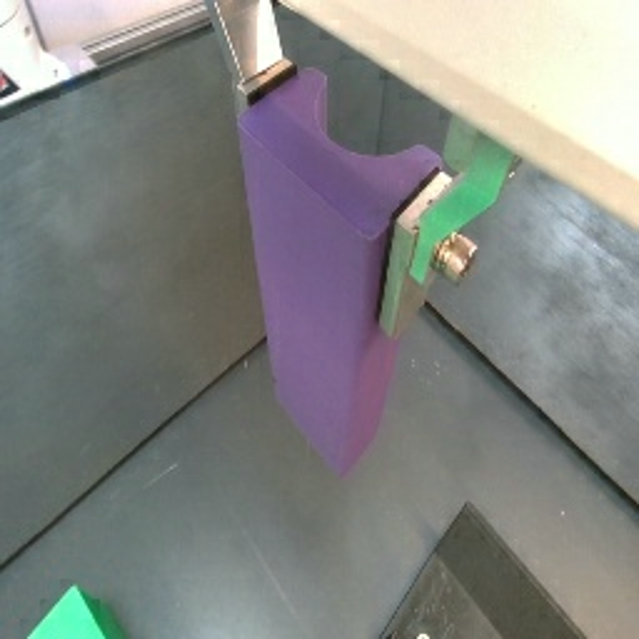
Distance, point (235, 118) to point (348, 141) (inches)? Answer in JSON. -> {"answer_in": 5.1}
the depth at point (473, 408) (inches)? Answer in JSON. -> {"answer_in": 14.4}
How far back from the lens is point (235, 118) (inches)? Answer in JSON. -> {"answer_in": 14.0}
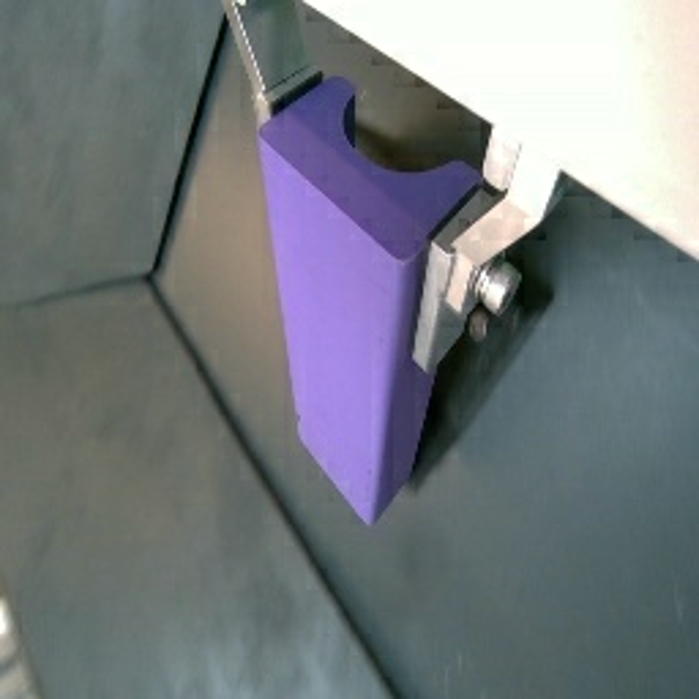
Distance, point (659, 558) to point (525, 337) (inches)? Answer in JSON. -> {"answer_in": 4.0}
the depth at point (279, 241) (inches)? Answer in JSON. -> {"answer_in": 5.8}
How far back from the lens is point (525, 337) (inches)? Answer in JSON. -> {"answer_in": 9.0}
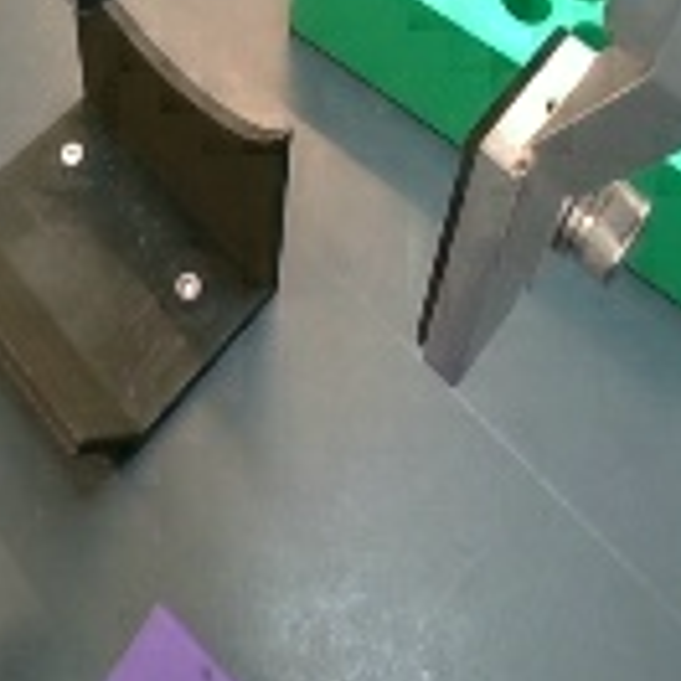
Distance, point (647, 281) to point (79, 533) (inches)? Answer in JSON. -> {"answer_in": 9.9}
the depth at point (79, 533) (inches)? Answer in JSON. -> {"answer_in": 11.3}
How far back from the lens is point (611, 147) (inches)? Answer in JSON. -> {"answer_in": 4.1}
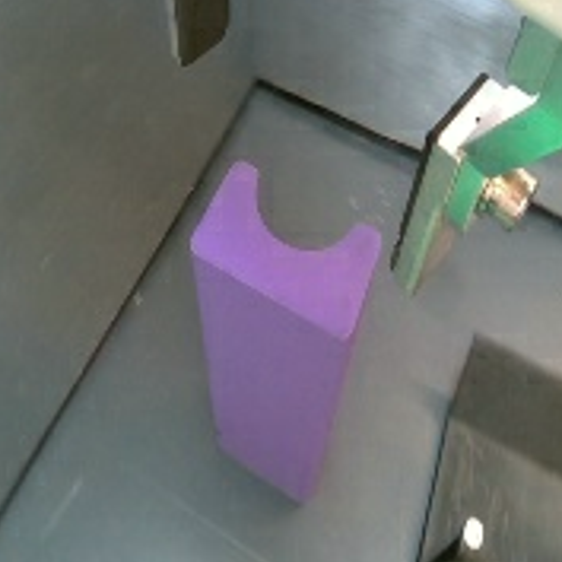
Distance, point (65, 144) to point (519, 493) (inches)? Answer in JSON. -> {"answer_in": 12.0}
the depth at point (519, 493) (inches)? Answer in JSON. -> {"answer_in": 11.2}
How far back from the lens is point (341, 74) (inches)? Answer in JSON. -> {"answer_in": 15.5}
